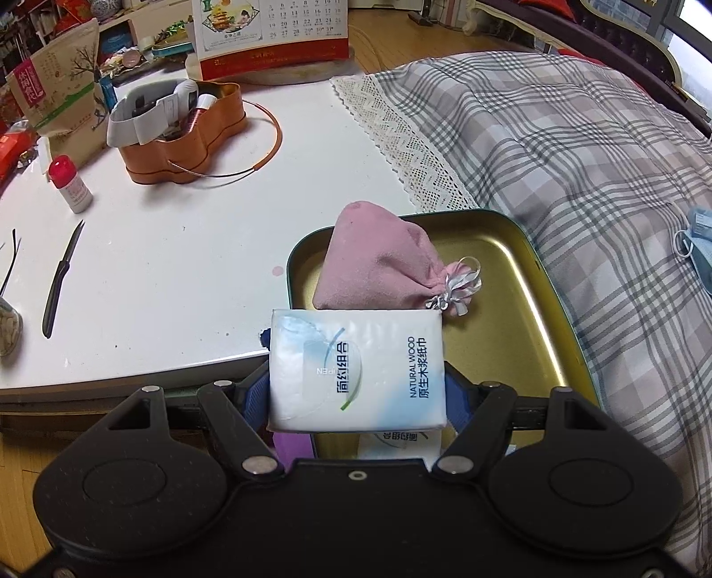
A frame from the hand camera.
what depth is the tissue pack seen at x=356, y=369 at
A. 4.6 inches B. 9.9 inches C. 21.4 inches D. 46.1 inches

A. 4.6 inches

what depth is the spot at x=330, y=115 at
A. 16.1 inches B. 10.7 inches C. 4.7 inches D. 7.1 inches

A. 16.1 inches

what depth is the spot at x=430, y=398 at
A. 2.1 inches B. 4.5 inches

B. 4.5 inches

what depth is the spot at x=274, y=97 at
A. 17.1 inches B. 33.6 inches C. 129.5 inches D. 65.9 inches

A. 17.1 inches

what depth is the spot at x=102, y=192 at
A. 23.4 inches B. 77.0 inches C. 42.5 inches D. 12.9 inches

D. 12.9 inches

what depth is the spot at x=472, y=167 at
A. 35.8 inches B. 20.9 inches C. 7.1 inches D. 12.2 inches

D. 12.2 inches

